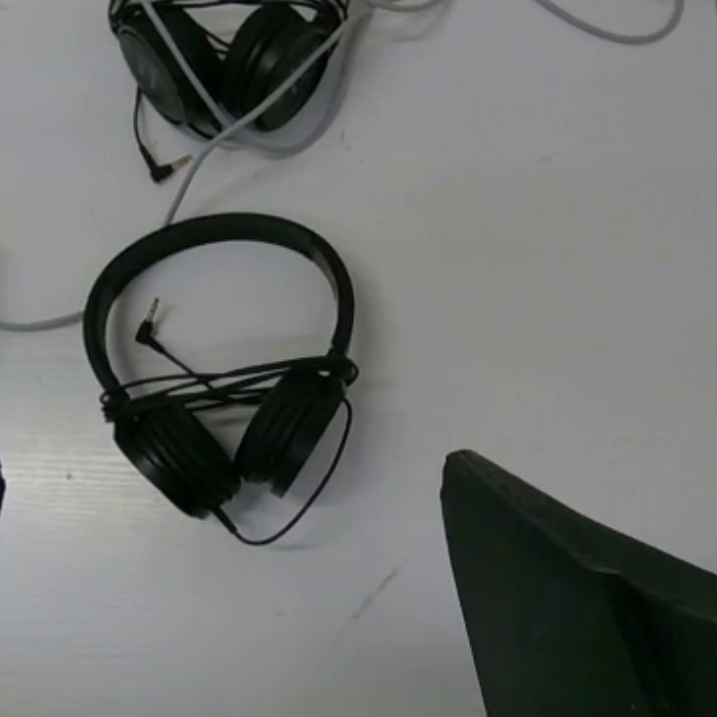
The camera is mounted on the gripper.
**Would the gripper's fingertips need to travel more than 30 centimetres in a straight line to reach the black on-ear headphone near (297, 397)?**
no

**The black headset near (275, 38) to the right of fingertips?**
yes

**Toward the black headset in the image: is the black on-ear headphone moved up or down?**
up

